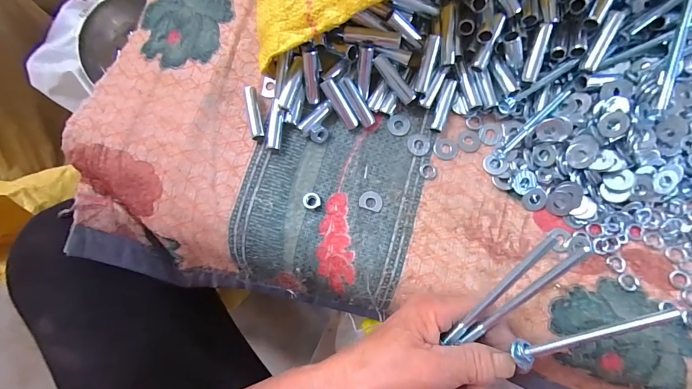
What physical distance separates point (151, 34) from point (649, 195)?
0.434 metres

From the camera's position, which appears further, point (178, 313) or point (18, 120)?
point (18, 120)

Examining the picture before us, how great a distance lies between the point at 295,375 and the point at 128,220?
0.638 ft

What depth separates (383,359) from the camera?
20.3 centimetres

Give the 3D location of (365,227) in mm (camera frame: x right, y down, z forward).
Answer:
(15, 26, 260)

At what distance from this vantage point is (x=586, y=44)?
24.8 centimetres

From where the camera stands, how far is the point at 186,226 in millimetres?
271

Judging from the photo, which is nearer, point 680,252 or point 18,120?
point 680,252

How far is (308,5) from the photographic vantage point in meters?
0.221

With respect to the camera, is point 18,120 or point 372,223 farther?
point 18,120

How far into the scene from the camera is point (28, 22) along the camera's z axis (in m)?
0.550

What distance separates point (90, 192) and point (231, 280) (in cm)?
14.2

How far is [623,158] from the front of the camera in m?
0.246

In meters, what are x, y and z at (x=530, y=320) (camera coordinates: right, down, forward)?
(0.136, 0.093, 0.243)

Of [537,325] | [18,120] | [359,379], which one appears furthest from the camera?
[18,120]

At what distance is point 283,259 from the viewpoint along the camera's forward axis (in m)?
0.268

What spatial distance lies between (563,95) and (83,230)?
1.259ft

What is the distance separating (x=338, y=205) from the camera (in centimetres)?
26.4

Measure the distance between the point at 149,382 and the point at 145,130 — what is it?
0.221 meters

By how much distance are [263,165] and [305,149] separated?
0.118 feet

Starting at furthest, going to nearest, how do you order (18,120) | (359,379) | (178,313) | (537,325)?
1. (18,120)
2. (178,313)
3. (537,325)
4. (359,379)

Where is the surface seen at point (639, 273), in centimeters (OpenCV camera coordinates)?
(22.3, 6.0, 25.1)

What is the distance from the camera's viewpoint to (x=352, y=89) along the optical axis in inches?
10.36
